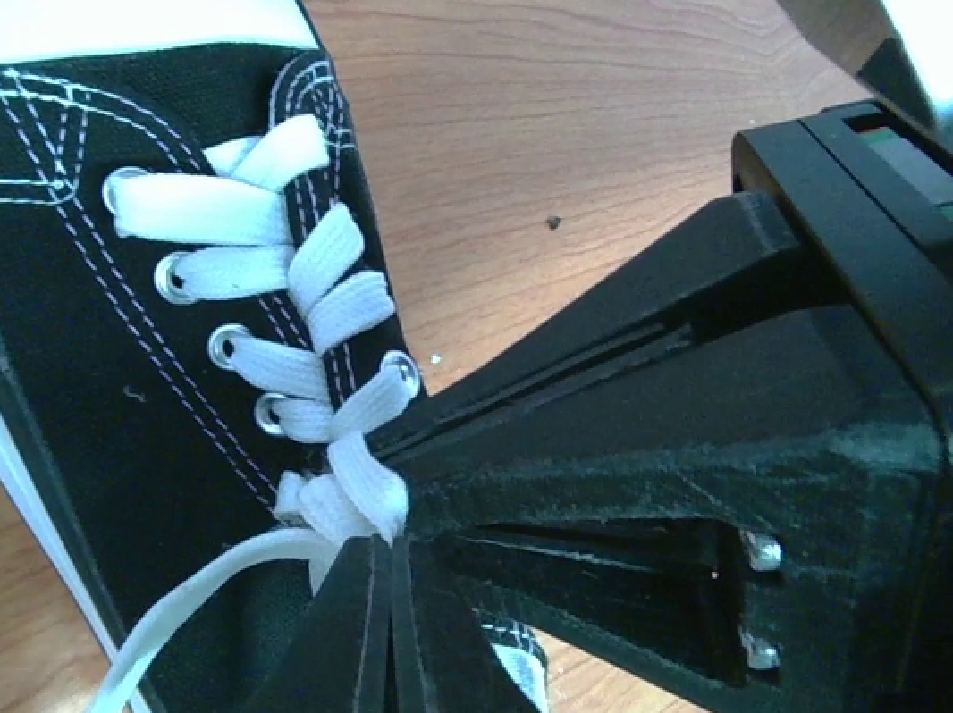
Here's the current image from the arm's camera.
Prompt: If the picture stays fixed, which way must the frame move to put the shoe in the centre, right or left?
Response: left

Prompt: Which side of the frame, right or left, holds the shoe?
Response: left

